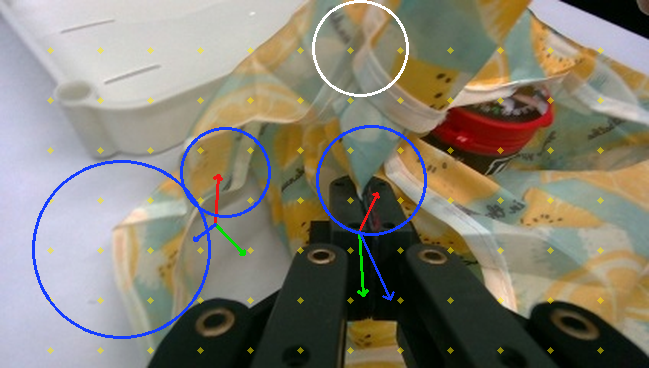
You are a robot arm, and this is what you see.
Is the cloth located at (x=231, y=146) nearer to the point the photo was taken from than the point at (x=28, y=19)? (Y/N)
Y.
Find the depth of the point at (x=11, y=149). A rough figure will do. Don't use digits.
Seventeen centimetres.
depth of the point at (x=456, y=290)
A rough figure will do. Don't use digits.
Six centimetres.
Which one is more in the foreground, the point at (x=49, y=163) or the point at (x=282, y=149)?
The point at (x=282, y=149).
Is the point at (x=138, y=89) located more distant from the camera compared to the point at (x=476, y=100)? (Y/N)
Y.
